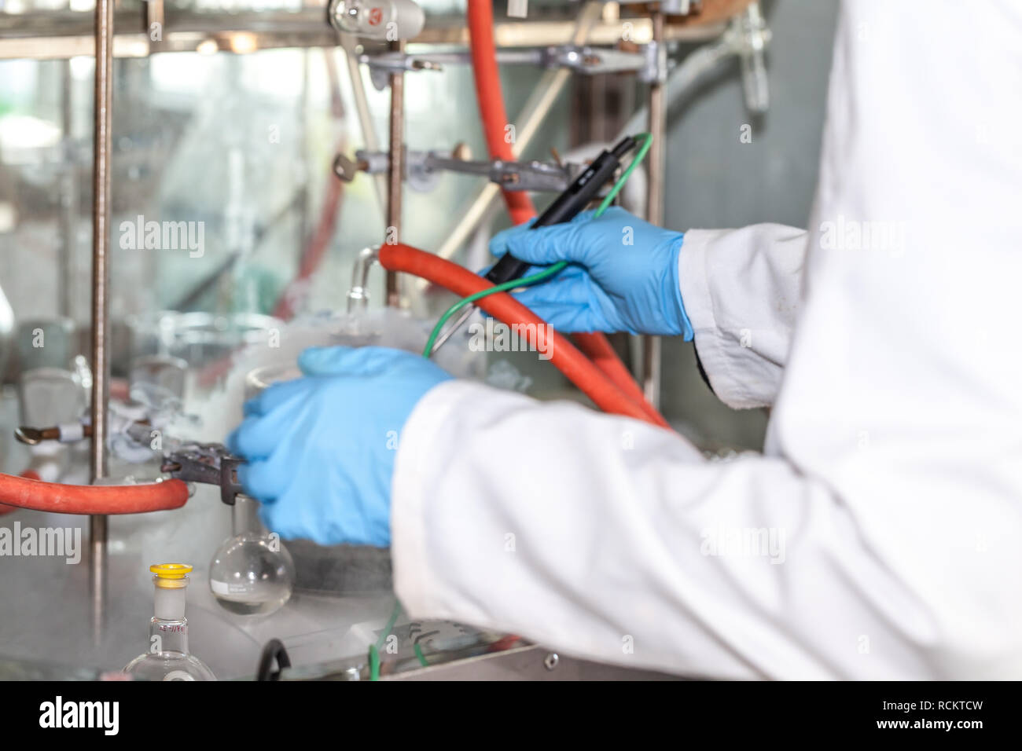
Operator: What's your best estimate of how long the metal clamp at (542, 57) is?
(a) 54 cm
(b) 38 cm
(c) 26 cm
(d) 18 cm
Robot: (c)
Operator: How far off is the metal clamp at (542, 57) from the green wire at (450, 313)?
(a) 67 cm
(b) 37 cm
Robot: (b)
Operator: How far apart are the red rubber tubing at (520, 315) and the metal clamp holder at (450, 163) in real space, point to point?
(a) 51 cm
(b) 7 cm
(c) 13 cm
(d) 26 cm
Robot: (d)
Operator: How much length does the metal clamp holder at (450, 163) have?
(a) 20 cm
(b) 28 cm
Robot: (a)
Operator: Range to the red rubber tubing at (520, 315)?
(a) 198 cm
(b) 380 cm
(c) 103 cm
Robot: (c)
